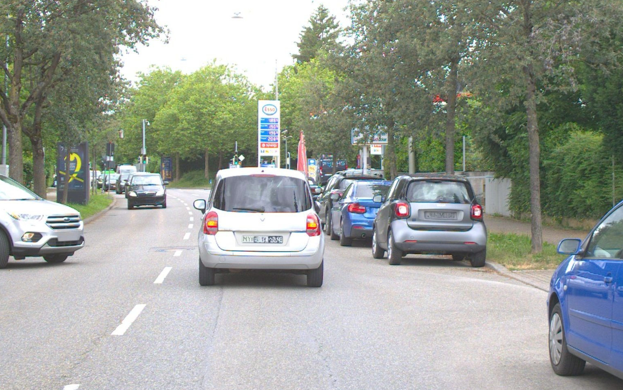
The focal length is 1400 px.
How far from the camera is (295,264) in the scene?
17.5 m

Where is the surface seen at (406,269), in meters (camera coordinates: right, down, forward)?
(1.51, 1.17, 22.14)

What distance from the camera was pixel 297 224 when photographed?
57.5 ft

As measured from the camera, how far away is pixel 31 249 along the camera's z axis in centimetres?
2312

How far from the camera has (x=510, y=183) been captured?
4414 centimetres

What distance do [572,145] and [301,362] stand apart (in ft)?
81.1

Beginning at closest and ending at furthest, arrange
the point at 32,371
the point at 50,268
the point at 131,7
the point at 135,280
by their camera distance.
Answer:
the point at 32,371, the point at 135,280, the point at 50,268, the point at 131,7

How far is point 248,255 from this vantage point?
17.4 metres

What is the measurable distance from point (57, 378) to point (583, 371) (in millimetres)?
3927

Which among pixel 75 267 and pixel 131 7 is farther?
pixel 131 7

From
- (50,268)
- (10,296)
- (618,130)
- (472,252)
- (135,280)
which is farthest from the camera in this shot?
(618,130)

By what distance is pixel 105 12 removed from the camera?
39.9 meters

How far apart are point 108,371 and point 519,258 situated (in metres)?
14.0

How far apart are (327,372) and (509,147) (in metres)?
31.4

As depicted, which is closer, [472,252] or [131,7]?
[472,252]

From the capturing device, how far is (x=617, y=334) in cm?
922

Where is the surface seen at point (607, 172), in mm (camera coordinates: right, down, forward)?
(6825, -502, 32235)

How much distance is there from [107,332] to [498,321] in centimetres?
414

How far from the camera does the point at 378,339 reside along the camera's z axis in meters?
12.8

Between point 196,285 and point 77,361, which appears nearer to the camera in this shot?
point 77,361

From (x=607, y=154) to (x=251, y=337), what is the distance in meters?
20.2

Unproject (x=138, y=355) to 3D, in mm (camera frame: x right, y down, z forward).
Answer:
(-1416, 1302, 11396)

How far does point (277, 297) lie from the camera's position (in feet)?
54.5
